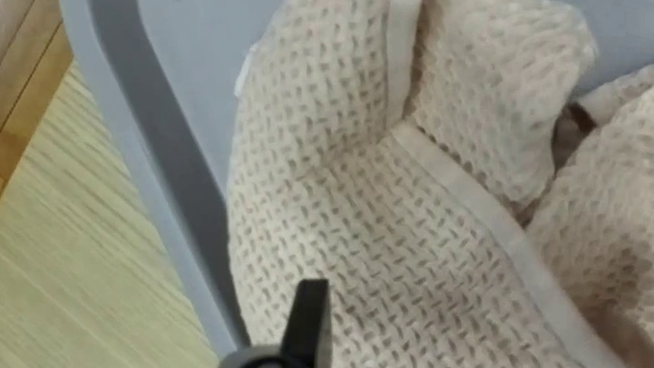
For this image, determine the depth of the cloth located at (x=360, y=236). (in cm) Reply in plain English.
Answer:
The z-distance from the camera to the cloth located at (x=360, y=236) is 16.5 cm.
Which one is more in the foreground, the spot at (x=288, y=360) or the spot at (x=367, y=166)? Reply in plain English.
Answer:
Of the spot at (x=288, y=360) and the spot at (x=367, y=166), the shallower in depth is the spot at (x=288, y=360).
Along the viewing direction, how far away is the spot at (x=200, y=289)? (in cm) Reply in plain English.
Answer:
The spot at (x=200, y=289) has a depth from the camera of 23.2 cm.
what is distance of the spot at (x=354, y=203) to the camera
(in cm) Reply in plain English.
Answer:
In camera coordinates, the spot at (x=354, y=203) has a depth of 16.5 cm.
Find which of the spot at (x=17, y=191) and the spot at (x=479, y=42) lies farther from the camera. Reply in plain English.
Answer:
From the camera's viewpoint, the farther of the spot at (x=17, y=191) and the spot at (x=479, y=42) is the spot at (x=17, y=191).
From this vantage point, how far off is the spot at (x=512, y=354)? (in cm) Reply in plain English.
Answer:
The depth of the spot at (x=512, y=354) is 15.1 cm.
